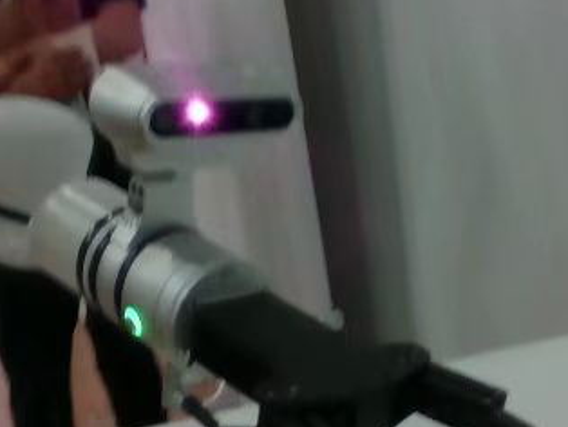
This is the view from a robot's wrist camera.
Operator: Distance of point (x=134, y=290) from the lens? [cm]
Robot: 52.6 centimetres or so.
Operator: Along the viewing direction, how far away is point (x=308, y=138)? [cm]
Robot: 221.1 centimetres.
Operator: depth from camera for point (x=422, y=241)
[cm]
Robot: 179.2 centimetres or so.
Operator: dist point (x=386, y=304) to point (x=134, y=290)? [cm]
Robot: My estimate is 148.4 centimetres.
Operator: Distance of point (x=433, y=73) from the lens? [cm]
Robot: Depth: 165.0 centimetres.
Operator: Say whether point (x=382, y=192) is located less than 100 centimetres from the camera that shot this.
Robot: no
